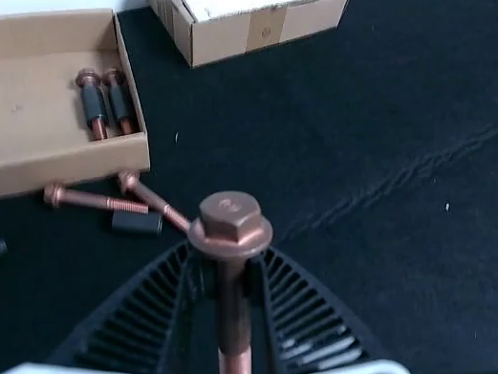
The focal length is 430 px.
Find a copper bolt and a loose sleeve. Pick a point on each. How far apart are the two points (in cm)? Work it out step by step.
Copper bolt: pixel (231, 223), depth ≈ 11.1 cm
Loose sleeve: pixel (137, 223), depth ≈ 30.8 cm
Gap in the image plane ≈ 8.3 cm
Depth gap = 30.8 - 11.1 = 19.7 cm
Straight-line distance = sqrt(gap in the image plane^2 + depth gap^2) = sqrt(8.3^2 + 19.7^2) = 21.4 cm
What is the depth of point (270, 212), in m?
0.342
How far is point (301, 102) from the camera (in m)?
0.412
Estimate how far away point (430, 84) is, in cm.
45.2
